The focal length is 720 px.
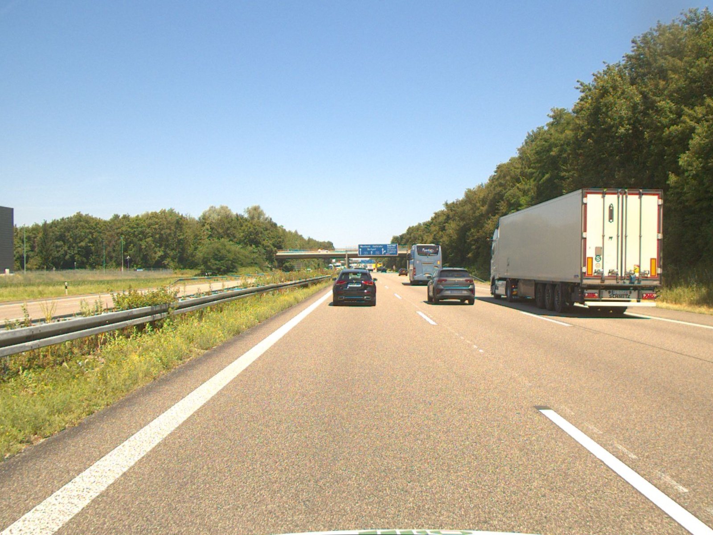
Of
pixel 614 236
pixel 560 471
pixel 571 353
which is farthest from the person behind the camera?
pixel 614 236

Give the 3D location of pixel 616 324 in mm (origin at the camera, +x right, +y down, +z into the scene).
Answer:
(7379, 1532, 20201)

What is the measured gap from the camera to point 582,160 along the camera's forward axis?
5568 cm

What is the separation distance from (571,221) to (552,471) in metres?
19.7

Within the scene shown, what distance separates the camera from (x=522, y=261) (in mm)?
31177

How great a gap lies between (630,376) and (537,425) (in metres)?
3.91

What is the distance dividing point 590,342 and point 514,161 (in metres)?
66.1

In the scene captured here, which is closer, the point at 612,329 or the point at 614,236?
the point at 612,329

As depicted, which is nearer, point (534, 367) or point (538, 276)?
point (534, 367)

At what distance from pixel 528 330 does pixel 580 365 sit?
21.7ft

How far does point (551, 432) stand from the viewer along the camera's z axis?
6782 millimetres

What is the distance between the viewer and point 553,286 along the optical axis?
26.5m

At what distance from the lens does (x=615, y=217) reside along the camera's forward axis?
2189 cm

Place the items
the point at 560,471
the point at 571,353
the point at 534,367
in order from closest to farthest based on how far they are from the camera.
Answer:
the point at 560,471
the point at 534,367
the point at 571,353

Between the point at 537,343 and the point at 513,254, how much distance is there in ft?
61.6

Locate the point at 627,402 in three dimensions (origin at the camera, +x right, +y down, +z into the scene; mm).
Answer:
(3194, 1512, 8375)

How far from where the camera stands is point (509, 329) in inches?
725

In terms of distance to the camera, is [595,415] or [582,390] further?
[582,390]

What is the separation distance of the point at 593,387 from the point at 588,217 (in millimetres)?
13969

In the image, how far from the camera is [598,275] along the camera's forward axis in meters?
21.9

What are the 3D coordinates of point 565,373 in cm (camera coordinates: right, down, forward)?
(315, 152, 1071)

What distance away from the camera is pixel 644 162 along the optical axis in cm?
4511

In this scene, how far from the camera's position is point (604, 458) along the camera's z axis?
5726 millimetres
